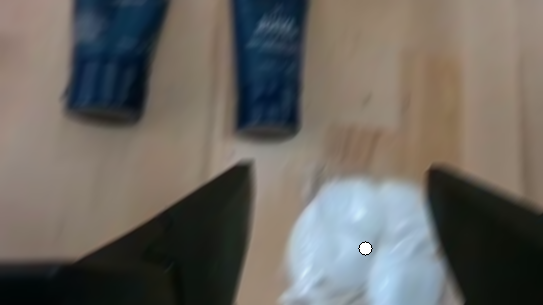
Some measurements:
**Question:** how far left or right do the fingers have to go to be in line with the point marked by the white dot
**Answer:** right 1.7 cm

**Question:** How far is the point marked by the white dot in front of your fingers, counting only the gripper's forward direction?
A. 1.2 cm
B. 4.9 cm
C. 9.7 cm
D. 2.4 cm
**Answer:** B

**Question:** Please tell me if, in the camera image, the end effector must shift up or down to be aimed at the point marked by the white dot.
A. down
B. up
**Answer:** A

